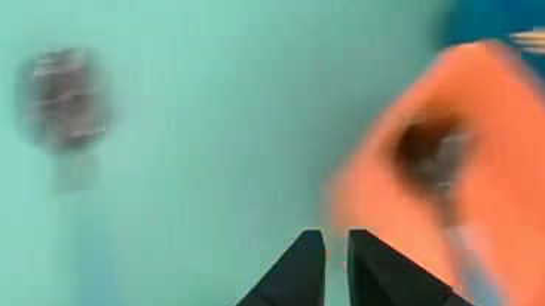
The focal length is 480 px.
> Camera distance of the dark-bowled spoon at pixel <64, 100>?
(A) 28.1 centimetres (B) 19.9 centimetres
A
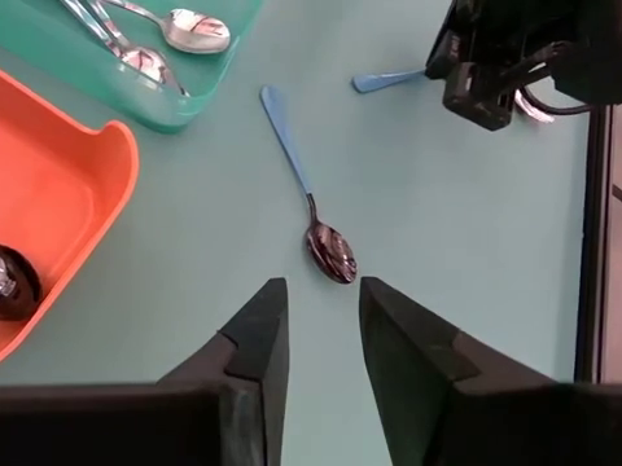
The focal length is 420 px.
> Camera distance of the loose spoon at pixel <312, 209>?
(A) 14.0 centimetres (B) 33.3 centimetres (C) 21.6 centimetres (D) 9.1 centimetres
B
